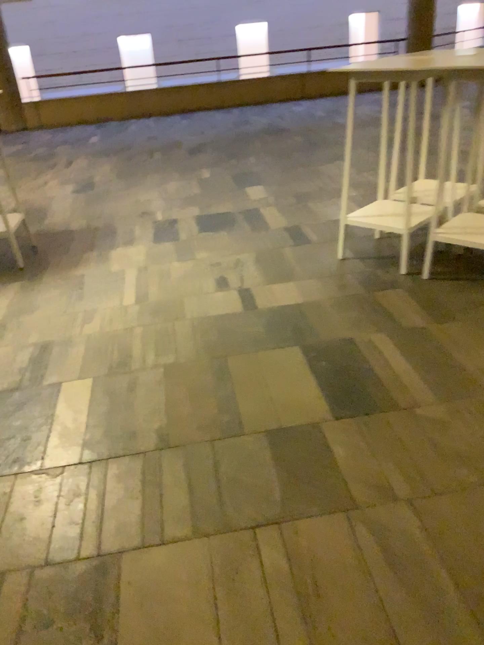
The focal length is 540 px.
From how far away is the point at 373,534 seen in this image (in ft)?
5.54

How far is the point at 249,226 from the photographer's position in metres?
4.34

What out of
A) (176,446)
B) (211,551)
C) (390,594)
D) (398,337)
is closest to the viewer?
(390,594)

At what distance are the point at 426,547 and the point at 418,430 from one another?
0.54 meters

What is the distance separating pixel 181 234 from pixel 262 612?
3.23m

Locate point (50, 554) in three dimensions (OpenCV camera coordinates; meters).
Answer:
(-0.61, 0.77, 1.73)

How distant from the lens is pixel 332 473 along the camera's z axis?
6.33 feet

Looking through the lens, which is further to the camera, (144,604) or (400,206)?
(400,206)

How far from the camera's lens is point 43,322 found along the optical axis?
3174 millimetres

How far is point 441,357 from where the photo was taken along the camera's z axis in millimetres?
2502

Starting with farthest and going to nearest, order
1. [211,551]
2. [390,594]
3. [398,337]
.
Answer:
1. [398,337]
2. [211,551]
3. [390,594]

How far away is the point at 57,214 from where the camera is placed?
16.3 ft

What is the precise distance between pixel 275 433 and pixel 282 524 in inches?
17.6

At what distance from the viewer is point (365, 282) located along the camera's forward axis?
10.8 ft

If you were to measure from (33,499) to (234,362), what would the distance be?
108 centimetres

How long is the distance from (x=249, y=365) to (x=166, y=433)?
0.57m

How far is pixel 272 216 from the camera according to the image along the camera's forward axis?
177 inches

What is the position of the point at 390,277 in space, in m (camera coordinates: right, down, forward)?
(0.93, -0.24, 3.33)

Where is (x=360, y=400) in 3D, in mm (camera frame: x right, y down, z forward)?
(509, 363, 2285)

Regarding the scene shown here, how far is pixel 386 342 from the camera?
2662 millimetres

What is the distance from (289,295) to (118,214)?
231 centimetres

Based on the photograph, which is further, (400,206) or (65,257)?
(65,257)

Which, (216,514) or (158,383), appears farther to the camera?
(158,383)
